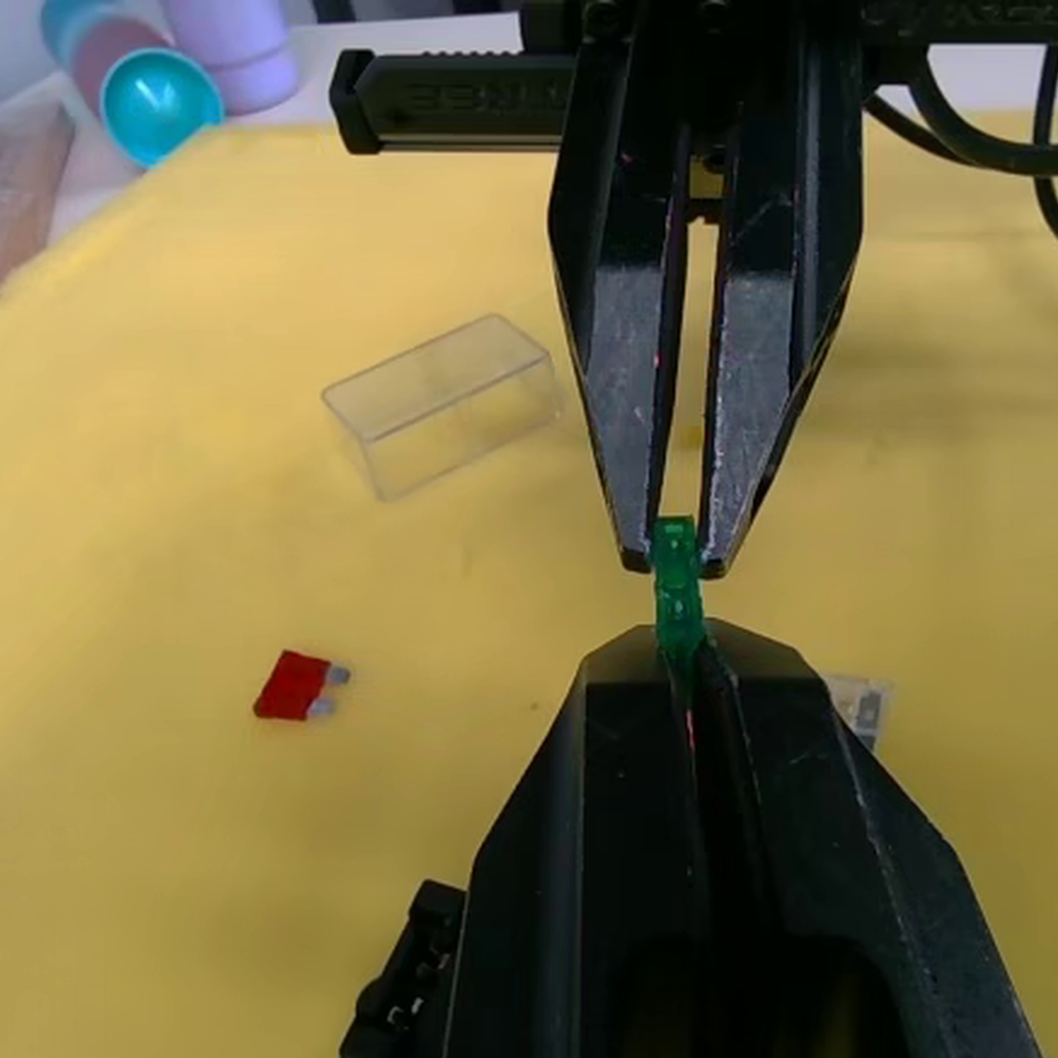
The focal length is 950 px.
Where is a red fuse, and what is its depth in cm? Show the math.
Location: (301, 691)
Opposite edges: (288, 719), (318, 658)
Apparent span = √((318 − 288)² + (719 − 658)²) = 68 px
Physical span ≈ 1.7 cm
Depth = focal length × physical span / apparent span = 950 × 1.7 / 68 = 23.8 cm
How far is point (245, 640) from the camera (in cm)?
24.6
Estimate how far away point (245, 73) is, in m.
0.598
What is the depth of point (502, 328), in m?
0.321
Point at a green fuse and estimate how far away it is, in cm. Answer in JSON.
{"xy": [679, 589], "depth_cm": 9.0}
